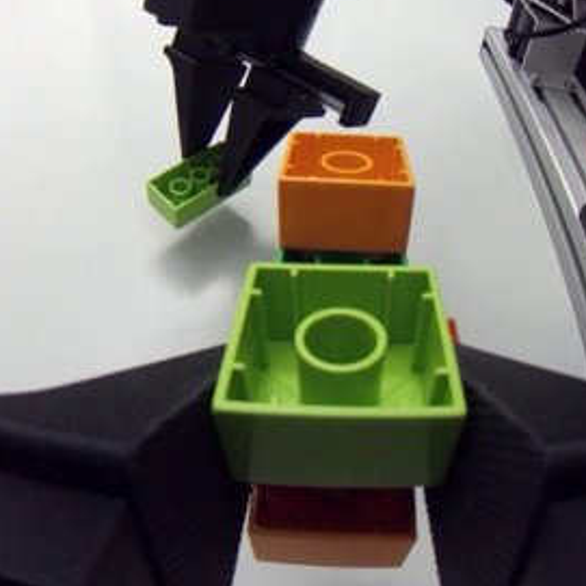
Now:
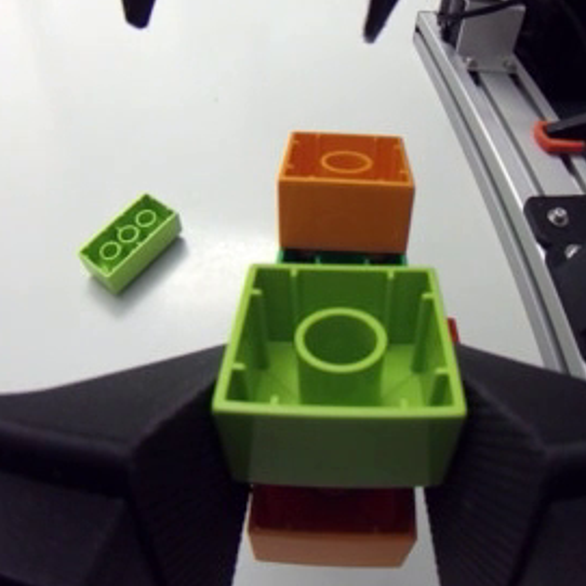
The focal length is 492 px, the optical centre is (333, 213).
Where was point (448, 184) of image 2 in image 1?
[505, 187]
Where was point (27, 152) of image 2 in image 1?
[102, 119]
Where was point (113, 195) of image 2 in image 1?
hidden
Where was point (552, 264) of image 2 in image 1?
out of view
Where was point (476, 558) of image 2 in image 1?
on the gripper
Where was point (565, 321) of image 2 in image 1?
out of view
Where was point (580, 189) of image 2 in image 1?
out of view
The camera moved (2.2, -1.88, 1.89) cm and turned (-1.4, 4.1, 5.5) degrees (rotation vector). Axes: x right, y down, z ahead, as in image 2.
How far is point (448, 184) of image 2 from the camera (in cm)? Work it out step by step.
Same point in image 1: (505, 187)
Lens distortion: too large to triangulate
Depth ≈ 36.3 cm
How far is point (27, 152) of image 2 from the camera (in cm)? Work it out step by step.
Same point in image 1: (102, 119)
Lens distortion: too large to triangulate
Depth ≈ 36.0 cm
